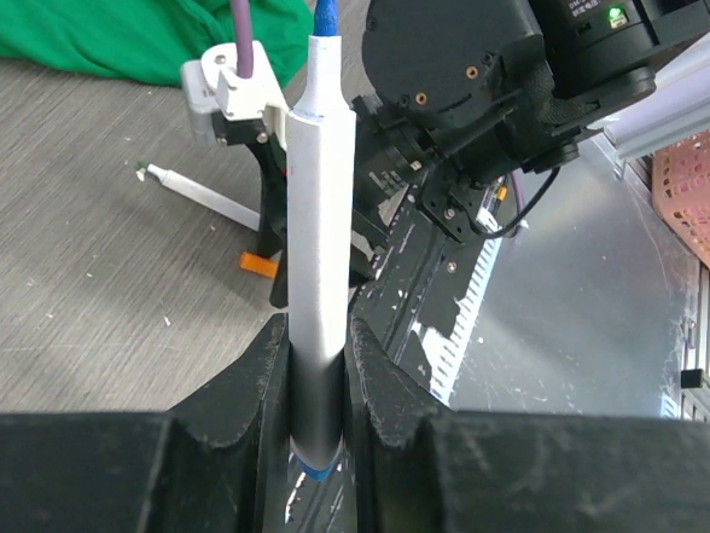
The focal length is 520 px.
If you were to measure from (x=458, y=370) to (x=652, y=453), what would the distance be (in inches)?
18.65

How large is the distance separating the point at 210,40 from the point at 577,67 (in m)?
0.268

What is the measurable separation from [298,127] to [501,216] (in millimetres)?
542

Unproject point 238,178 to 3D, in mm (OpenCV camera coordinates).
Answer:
(-93, -70, 408)

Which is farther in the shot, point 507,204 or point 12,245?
point 507,204

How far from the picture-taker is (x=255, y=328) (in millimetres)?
383

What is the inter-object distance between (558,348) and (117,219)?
0.480 m

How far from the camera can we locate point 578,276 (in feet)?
2.186

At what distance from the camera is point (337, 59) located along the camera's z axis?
8.8 centimetres

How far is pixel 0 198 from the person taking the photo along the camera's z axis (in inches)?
11.86

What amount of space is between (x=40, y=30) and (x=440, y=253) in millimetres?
375

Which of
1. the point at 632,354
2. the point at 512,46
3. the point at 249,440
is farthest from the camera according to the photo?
the point at 632,354

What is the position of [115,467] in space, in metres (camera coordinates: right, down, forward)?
(-0.015, 0.013, 0.032)

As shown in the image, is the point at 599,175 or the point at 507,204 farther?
the point at 599,175

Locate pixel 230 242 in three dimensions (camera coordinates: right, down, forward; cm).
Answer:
(-9.5, -1.8, 38.8)

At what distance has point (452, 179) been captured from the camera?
0.550m

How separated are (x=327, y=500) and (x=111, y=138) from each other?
0.990ft

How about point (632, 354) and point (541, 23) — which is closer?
point (541, 23)

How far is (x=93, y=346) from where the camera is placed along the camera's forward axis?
0.312 metres

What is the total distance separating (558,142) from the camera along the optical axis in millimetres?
477

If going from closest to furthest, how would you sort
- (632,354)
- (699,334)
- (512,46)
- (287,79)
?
(512,46) < (287,79) < (632,354) < (699,334)

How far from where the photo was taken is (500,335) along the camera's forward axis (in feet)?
1.788

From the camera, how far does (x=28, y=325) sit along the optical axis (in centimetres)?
29.3
